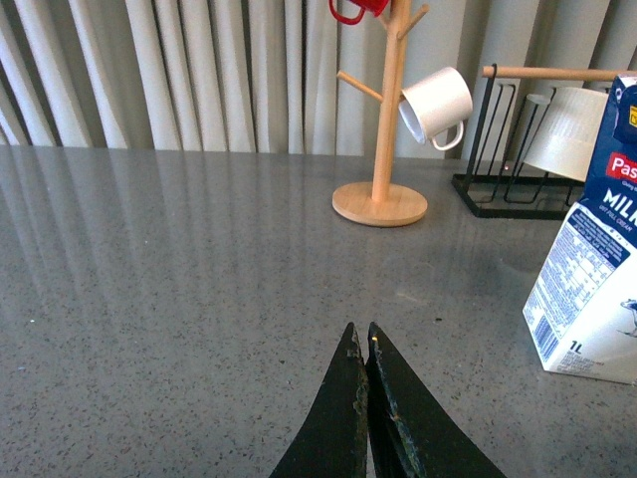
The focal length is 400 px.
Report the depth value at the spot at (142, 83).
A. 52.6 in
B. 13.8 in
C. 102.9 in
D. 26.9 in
D. 26.9 in
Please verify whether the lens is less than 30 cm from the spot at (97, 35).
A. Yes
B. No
B. No
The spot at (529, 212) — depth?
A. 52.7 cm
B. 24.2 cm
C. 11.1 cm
A. 52.7 cm
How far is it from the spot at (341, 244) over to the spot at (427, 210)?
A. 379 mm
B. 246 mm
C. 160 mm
C. 160 mm
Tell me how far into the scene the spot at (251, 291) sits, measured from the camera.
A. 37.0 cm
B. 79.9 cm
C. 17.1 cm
A. 37.0 cm
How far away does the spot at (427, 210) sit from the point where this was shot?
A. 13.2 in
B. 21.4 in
B. 21.4 in
